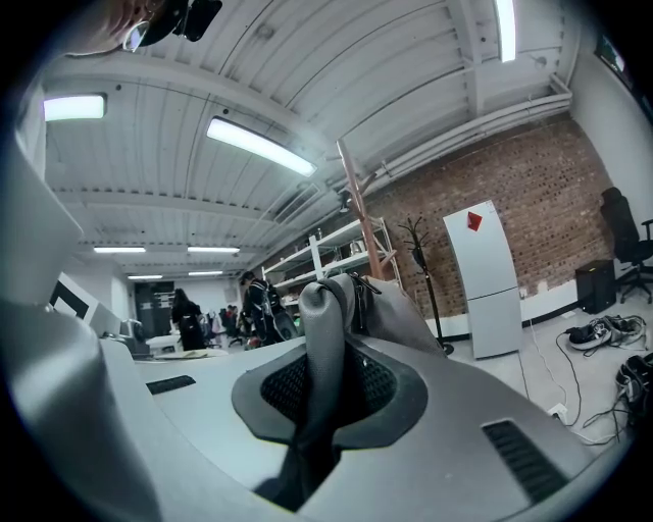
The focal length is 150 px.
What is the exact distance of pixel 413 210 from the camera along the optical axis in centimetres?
196.3

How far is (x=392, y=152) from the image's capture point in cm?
196.6

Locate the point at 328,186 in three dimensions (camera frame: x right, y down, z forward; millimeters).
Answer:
(-70, -1237, 2414)

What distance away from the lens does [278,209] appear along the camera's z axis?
2872mm

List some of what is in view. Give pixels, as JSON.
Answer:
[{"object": "grey strap", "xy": [320, 335]}]

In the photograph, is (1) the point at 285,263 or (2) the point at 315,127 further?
(1) the point at 285,263

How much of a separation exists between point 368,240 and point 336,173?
7.262ft

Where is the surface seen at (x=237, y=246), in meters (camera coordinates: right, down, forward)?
(-2.652, -0.393, 3.893)

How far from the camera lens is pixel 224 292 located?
16.096 ft

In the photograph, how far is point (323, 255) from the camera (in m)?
3.056

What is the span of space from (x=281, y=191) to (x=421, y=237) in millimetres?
2271

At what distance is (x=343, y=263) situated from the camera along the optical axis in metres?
2.044

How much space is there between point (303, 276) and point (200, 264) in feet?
13.792

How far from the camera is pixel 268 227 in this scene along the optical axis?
346.7 centimetres

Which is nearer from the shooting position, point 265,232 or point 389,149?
point 389,149

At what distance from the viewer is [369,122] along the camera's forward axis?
1439 mm

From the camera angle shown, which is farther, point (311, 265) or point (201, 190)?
point (311, 265)

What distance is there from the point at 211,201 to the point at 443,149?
3509 mm
